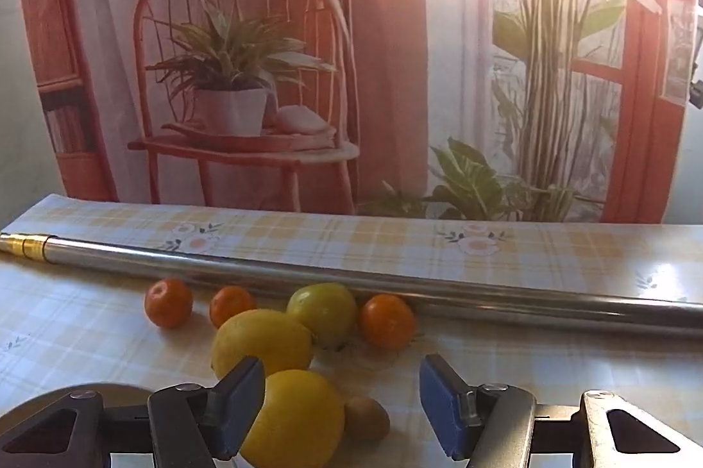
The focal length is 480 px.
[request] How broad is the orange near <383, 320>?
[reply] ~3.7 centimetres.
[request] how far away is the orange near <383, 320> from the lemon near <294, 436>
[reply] ~11.1 centimetres.
